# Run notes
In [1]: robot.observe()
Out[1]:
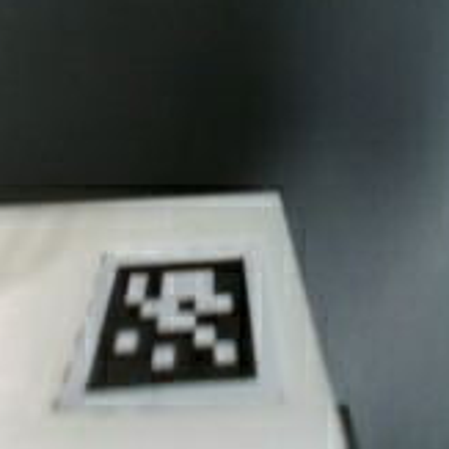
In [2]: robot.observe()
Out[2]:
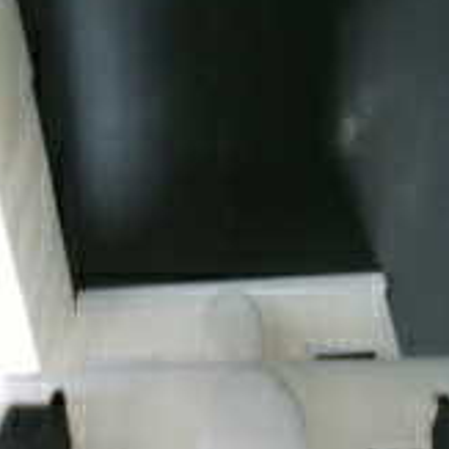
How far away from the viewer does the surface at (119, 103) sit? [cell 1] ~0.096 meters
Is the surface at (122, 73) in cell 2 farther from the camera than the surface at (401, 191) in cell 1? yes
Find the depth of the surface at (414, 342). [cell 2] ~0.177 meters
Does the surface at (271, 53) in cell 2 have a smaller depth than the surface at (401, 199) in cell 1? no
